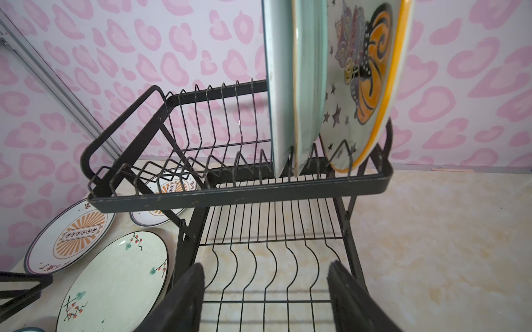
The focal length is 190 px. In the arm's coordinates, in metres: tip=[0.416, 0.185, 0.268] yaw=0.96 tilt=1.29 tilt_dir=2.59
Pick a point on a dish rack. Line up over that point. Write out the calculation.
Dish rack: pixel (302, 244)
Going straight down, the gripper lands: below the image
Error right in the image ≈ 0.028 m
Error up in the image ≈ 0.128 m
Image right, in the arm's axes = (cos(yaw), sin(yaw)) = (cos(0.96), sin(0.96)) = (0.574, 0.819)
Image up, in the arm's axes = (-sin(yaw), cos(yaw)) = (-0.819, 0.574)
Move = error right × image right + error up × image up = 0.028 × (0.574, 0.819) + 0.128 × (-0.819, 0.574) = (-0.089, 0.096) m
Target = tip + move = (0.416, 0.185) + (-0.089, 0.096) = (0.327, 0.281) m
Distance to move = √((-0.089)² + 0.096²) = 0.131 m
Lined up already (within 0.02 m)? 0.131 ≥ 0.02, so no
